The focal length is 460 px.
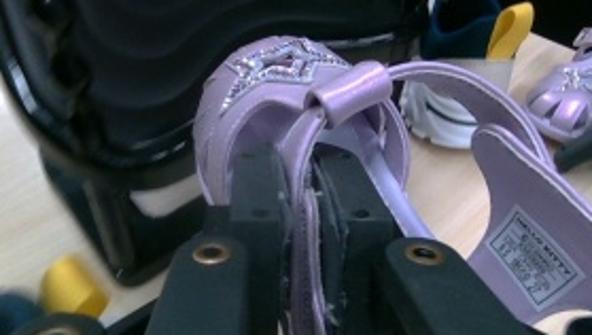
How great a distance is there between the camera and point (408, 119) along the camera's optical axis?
395 mm

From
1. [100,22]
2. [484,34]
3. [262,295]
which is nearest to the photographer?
[262,295]

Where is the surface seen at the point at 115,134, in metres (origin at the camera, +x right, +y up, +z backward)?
(-0.085, 0.016, -0.210)

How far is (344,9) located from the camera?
0.301 meters

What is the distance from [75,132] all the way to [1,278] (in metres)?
0.135

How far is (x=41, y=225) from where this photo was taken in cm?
29.3

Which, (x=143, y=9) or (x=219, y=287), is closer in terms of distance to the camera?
(x=219, y=287)

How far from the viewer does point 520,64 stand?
486 millimetres

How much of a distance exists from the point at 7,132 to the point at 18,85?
0.573 ft

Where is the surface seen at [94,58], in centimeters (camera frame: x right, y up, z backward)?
(-10.6, 5.7, -23.1)

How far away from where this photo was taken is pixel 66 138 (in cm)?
19.8

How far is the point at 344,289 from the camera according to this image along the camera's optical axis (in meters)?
0.082

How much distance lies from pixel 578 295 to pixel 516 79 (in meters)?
0.400

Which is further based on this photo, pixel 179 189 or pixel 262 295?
pixel 179 189

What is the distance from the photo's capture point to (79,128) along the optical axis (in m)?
0.195

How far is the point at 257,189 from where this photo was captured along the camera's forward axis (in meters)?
0.089

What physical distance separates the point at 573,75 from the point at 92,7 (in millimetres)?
407

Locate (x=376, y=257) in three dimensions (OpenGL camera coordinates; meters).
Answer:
(0.013, -0.015, -0.080)

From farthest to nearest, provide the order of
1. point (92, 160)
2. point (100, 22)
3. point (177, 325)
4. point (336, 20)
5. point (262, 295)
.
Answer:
point (336, 20) > point (100, 22) > point (92, 160) > point (262, 295) > point (177, 325)

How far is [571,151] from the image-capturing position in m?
0.387

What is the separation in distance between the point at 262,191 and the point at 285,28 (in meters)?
0.206

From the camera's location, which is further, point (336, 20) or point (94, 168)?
point (336, 20)

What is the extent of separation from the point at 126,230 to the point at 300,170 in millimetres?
183
